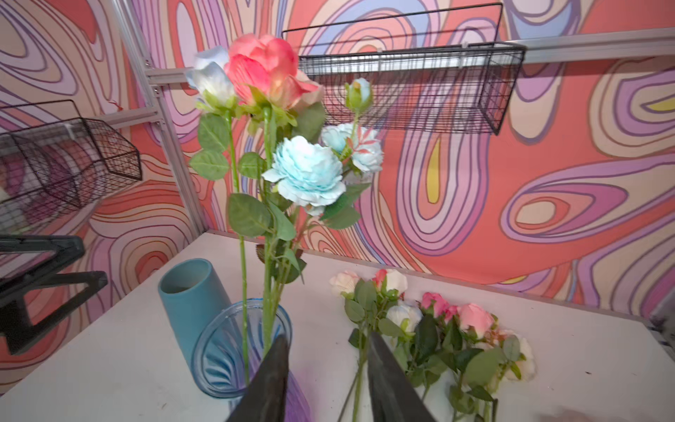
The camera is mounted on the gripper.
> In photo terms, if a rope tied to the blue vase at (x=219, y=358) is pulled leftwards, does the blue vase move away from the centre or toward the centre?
away from the centre
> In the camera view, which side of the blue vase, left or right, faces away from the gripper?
left
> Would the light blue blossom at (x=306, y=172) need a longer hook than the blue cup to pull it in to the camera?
no
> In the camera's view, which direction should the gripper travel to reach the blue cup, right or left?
left
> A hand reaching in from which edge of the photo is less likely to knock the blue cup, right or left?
right
